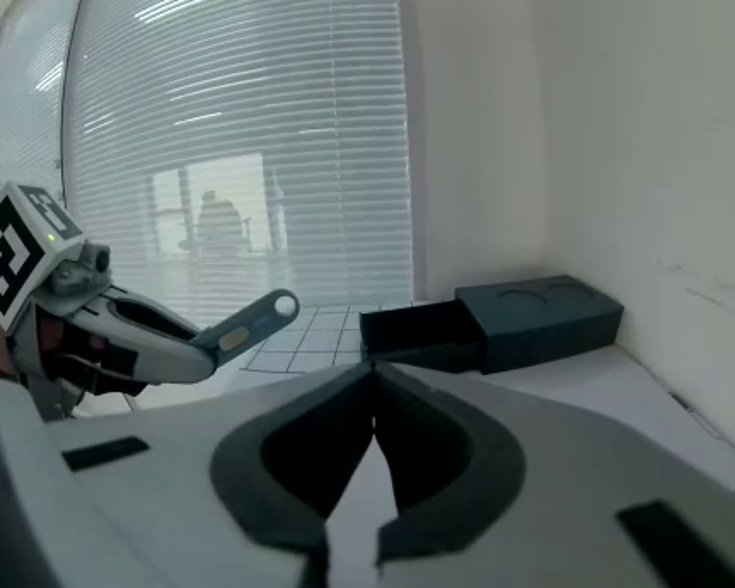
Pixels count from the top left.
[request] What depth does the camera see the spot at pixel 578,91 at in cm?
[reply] 27.7
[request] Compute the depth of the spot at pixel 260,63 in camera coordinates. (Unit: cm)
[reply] 39.3
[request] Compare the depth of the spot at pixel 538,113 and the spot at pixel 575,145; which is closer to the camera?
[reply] spot at pixel 575,145
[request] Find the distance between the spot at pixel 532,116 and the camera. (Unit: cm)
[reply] 39.7
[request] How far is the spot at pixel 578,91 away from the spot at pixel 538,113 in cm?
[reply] 12.0
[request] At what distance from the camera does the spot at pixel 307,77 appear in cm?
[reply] 40.8
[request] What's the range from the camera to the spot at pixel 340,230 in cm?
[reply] 53.8
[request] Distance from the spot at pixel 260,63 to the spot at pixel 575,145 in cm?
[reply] 66.5
